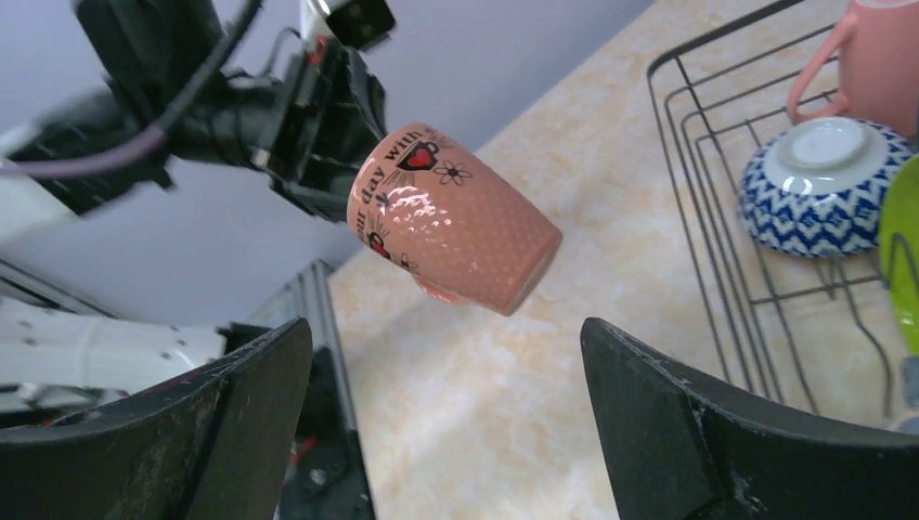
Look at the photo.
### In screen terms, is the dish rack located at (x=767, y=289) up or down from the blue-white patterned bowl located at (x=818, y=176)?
Down

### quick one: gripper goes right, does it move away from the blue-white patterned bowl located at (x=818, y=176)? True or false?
False

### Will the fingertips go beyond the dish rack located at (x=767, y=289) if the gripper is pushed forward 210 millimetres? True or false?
True

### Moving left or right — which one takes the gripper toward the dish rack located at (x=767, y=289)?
Right

